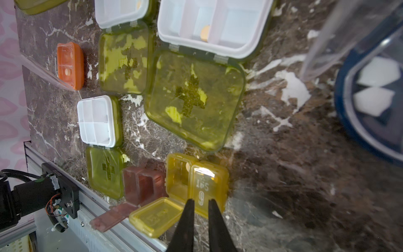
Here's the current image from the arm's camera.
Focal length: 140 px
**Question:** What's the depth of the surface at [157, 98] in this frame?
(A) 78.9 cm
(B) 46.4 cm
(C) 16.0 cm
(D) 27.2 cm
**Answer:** C

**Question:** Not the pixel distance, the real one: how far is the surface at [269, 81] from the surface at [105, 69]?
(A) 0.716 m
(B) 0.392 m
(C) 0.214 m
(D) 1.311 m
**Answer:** C

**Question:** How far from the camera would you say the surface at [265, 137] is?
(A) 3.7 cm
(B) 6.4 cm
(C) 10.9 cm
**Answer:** C

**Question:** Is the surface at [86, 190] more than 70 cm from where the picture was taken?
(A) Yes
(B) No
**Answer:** B

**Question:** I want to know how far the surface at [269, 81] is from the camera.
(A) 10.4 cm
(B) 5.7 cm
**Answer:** A

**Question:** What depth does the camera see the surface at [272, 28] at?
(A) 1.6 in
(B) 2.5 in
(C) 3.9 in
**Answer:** C

